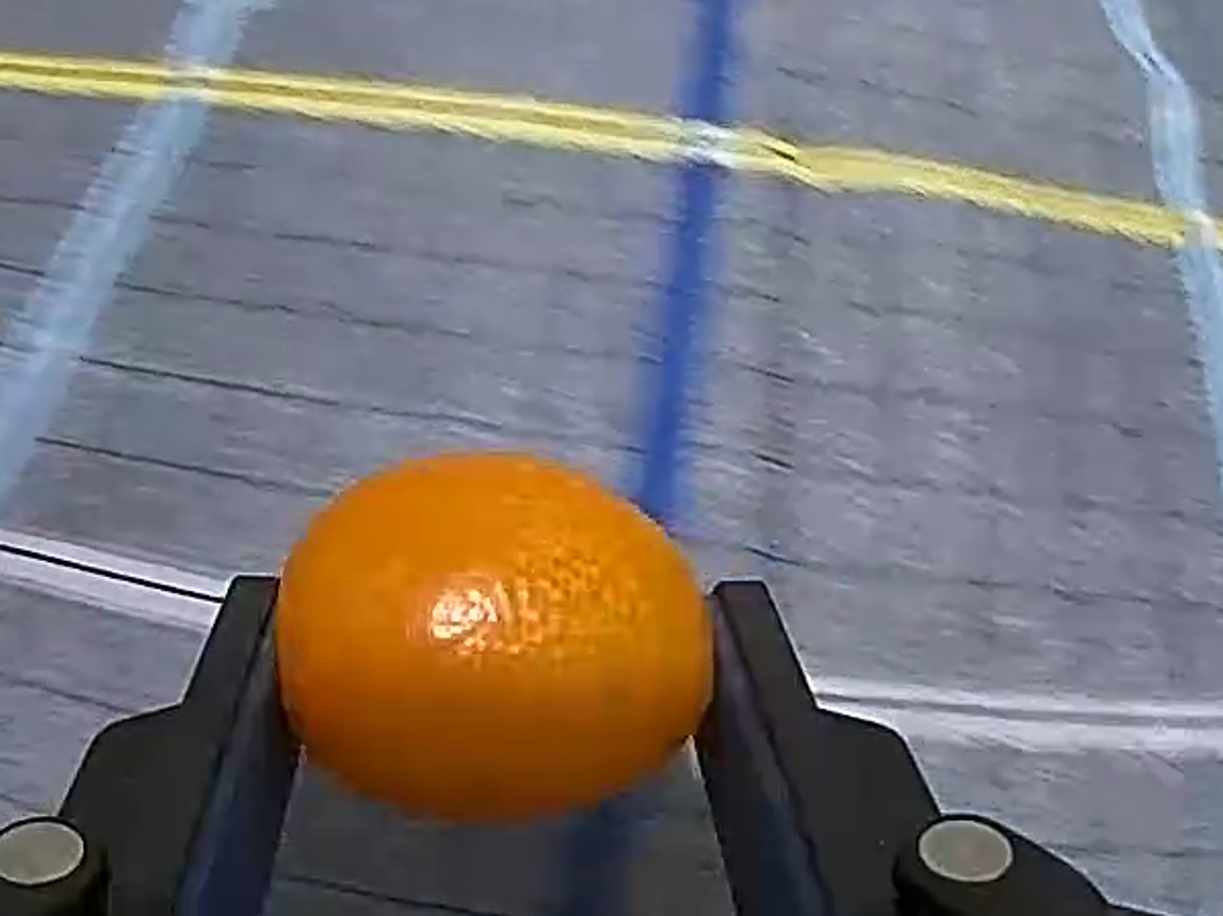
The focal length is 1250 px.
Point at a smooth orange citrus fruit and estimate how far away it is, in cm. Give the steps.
Location: (496, 642)
Endpoints: (277, 636), (707, 636)
Size in the image = 707 - 277 = 430 px
Physical size ≈ 3.6 cm
Distance from the camera = focal length · physical size / size in the image = 1250 · 3.6 / 430 = 10.5 cm
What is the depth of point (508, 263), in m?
0.216
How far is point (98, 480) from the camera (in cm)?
18.6
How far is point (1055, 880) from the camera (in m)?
0.070
